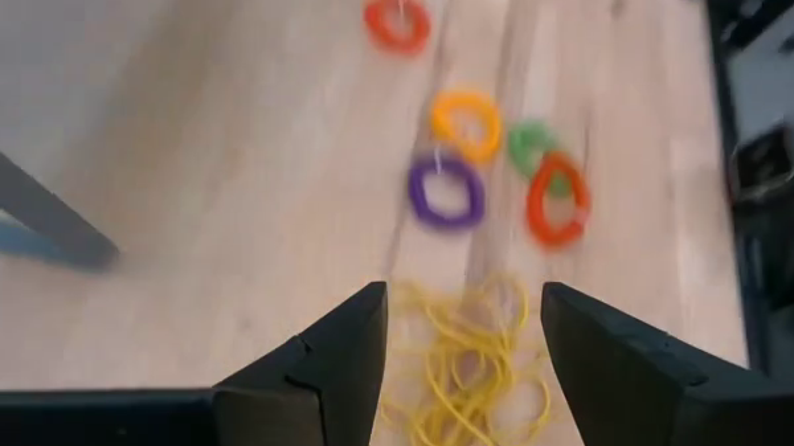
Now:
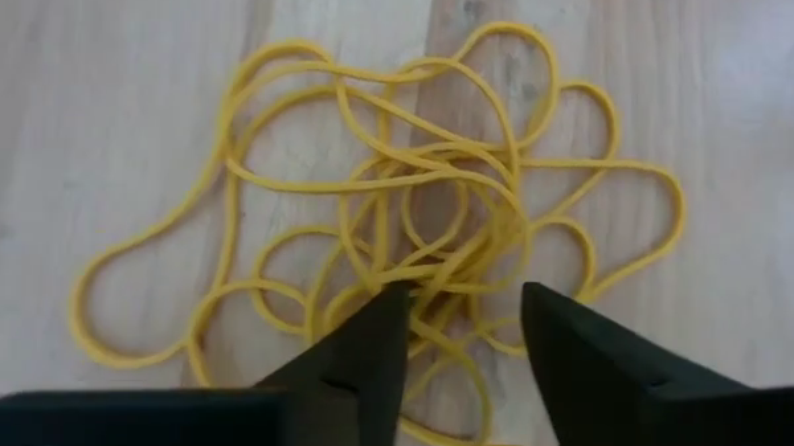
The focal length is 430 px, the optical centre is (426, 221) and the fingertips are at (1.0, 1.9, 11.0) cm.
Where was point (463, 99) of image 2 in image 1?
[482, 312]
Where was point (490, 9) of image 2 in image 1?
[495, 266]
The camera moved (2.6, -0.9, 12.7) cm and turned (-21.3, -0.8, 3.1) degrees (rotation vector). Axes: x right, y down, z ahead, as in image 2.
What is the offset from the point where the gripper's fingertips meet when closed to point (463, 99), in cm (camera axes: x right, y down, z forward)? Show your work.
Same point in image 1: (482, 312)
Lens distortion: small
With the camera's turn undone = (482, 312) rotated by (21.3, 0.8, -3.1) degrees = (488, 147)
Parallax in y = 147 - 99 = 48 px
Pixels from centre = 147 - 221 = -74 px
Depth = (focal length × move down - pixels from centre × move ahead) / parallax = (430 × (-0.9) - (-74) × 12.7) / 48 = (-387 - (-939.8)) / 48 = 552.8 / 48 = 11.5 cm
Right of the camera = (x - centre x) × depth / focal length = (463 - 426) × 11.5 / 430 = 1.0 cm
Down from the camera = (y - centre y) × depth / focal length = (99 - 221) × 11.5 / 430 = -3.3 cm
Offset = (right, down, depth) - fingertips = (1.0, -3.3, 11.5) - (1.0, 1.9, 11.0) = (0.0, -5.2, 0.5) cm
Between the fingers? no
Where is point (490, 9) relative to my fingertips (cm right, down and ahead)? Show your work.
Same point in image 1: (495, 266)
Lens distortion: small
With the camera's turn undone = (495, 266) rotated by (21.3, 0.8, -3.1) degrees = (502, 99)
Parallax in y = 99 - 9 = 90 px
Pixels from centre = 99 - 221 = -122 px
Depth = (focal length × move down - pixels from centre × move ahead) / parallax = (430 × (-0.9) - (-122) × 12.7) / 90 = (-387 - (-1549.4)) / 90 = 1162.4 / 90 = 12.9 cm
Right of the camera = (x - centre x) × depth / focal length = (490 - 426) × 12.9 / 430 = 1.9 cm
Down from the camera = (y - centre y) × depth / focal length = (9 - 221) × 12.9 / 430 = -6.4 cm
Offset = (right, down, depth) - fingertips = (1.9, -6.4, 12.9) - (1.0, 1.9, 11.0) = (0.9, -8.3, 1.9) cm
Between the fingers? no
